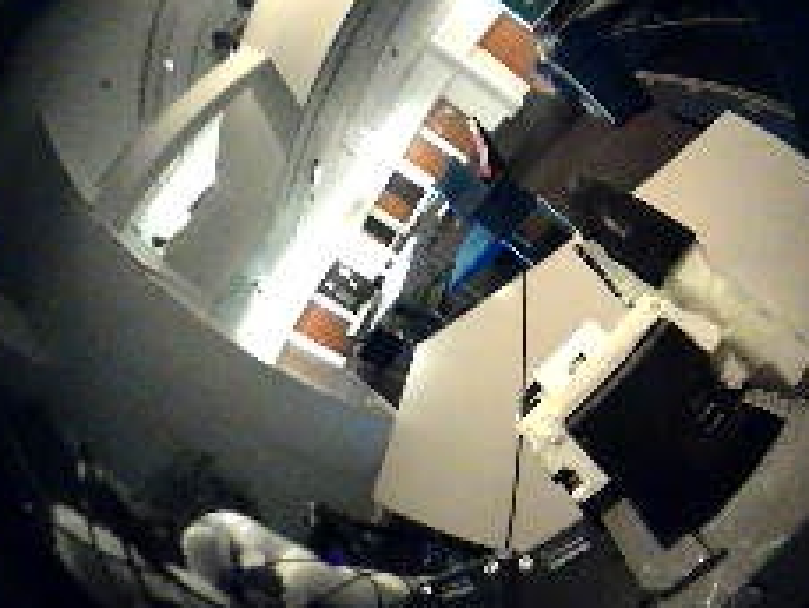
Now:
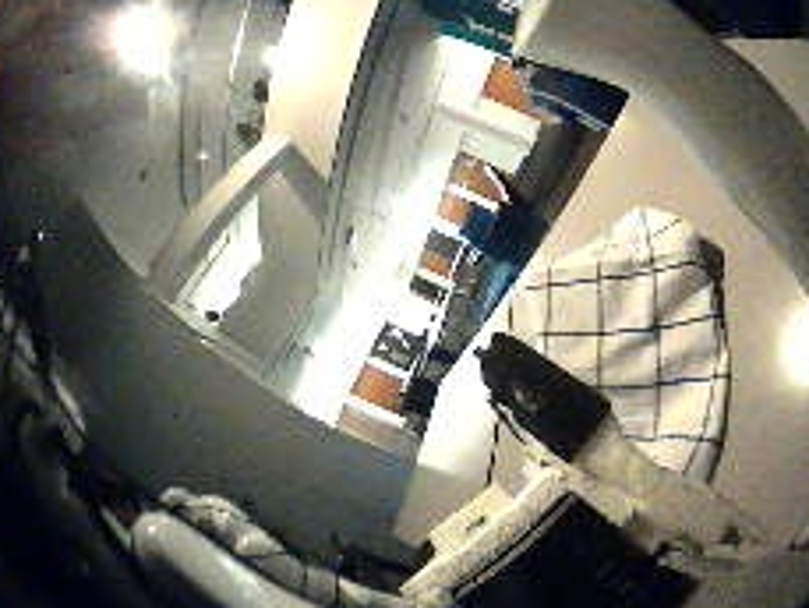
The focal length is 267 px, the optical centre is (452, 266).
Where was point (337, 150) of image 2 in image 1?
[318, 76]
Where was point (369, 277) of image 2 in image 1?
[324, 212]
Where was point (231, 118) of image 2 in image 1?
[209, 24]
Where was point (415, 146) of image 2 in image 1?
[396, 83]
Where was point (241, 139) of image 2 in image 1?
[215, 49]
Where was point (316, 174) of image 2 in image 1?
[290, 98]
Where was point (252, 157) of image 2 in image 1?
[224, 70]
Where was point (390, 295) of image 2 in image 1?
[342, 232]
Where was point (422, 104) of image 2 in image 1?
[415, 41]
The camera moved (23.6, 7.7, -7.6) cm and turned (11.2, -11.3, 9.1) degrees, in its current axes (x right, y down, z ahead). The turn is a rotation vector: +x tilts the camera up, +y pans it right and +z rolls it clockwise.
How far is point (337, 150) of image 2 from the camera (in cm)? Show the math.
Same point in image 1: (318, 76)
Lens distortion: too large to triangulate
Estimated depth: about 332.8 cm
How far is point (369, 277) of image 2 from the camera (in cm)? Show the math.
Same point in image 1: (324, 212)
Lens distortion: too large to triangulate
Estimated depth: about 585.0 cm
